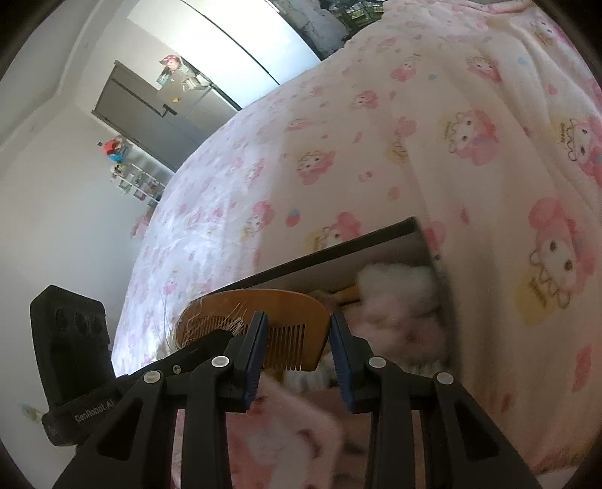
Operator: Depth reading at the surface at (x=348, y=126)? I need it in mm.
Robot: The surface at (x=348, y=126) sits about 415 mm away.
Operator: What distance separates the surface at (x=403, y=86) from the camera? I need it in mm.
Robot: 291 mm from the camera.
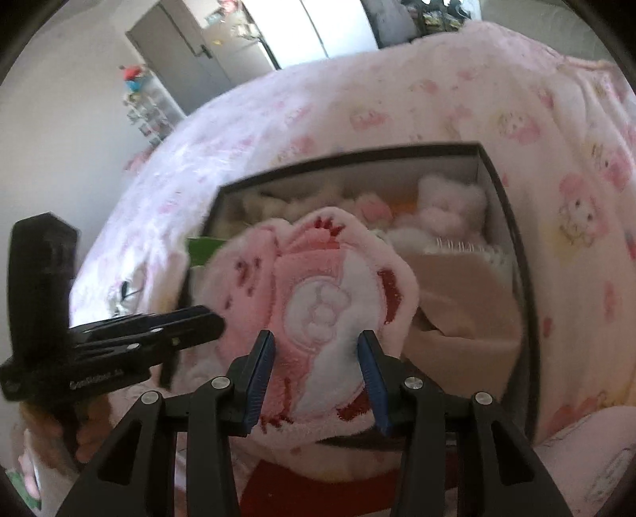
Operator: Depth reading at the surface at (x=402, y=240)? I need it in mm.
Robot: The surface at (x=402, y=240) sits about 170 mm away.
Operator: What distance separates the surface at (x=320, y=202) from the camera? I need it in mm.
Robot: 233 mm from the camera.
